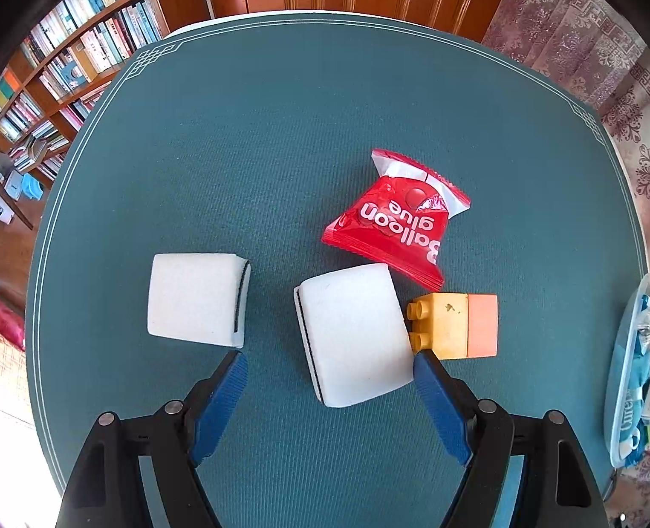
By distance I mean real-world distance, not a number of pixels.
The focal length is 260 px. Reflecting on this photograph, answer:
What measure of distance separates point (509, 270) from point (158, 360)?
235 mm

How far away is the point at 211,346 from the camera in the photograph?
134 mm

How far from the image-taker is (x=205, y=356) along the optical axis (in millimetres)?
132

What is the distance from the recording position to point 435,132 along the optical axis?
0.170 meters

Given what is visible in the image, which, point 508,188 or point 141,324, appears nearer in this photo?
point 141,324

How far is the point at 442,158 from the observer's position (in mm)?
164

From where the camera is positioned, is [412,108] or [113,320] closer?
[113,320]

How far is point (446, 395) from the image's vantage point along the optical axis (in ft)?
0.242

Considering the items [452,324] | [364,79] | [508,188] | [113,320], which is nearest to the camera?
[452,324]

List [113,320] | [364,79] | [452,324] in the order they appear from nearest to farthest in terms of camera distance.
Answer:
1. [452,324]
2. [113,320]
3. [364,79]

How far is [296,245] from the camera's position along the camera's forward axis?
0.148 metres

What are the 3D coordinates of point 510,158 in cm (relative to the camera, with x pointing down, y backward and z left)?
(-9.2, -16.8, -15.4)

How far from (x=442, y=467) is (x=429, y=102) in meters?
0.272

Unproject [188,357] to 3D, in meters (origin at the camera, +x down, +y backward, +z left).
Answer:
(0.053, -0.132, 0.080)

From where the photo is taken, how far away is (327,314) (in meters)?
0.111

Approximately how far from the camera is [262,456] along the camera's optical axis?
0.388 feet

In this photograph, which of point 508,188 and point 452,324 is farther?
point 508,188

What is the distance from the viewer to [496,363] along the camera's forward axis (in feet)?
0.429

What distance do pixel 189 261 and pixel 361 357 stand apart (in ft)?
0.304

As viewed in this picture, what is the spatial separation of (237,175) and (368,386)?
0.146 m

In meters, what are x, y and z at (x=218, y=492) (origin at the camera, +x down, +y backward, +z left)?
(0.144, -0.110, 0.070)

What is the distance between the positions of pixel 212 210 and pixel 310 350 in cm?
10.7

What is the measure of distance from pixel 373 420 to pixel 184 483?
4.36 inches
